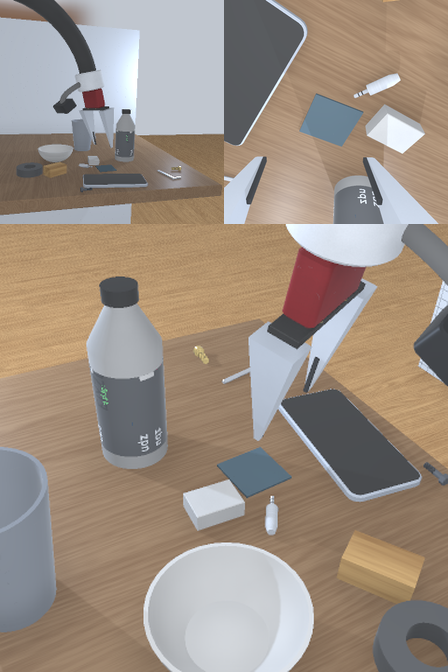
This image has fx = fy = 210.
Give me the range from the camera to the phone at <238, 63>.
0.18 metres
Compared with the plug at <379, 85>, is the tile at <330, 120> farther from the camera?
yes
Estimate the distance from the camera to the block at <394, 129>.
0.20 metres
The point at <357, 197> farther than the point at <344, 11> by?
0.08 metres
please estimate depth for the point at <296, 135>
0.23 metres
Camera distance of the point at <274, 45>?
0.17 metres
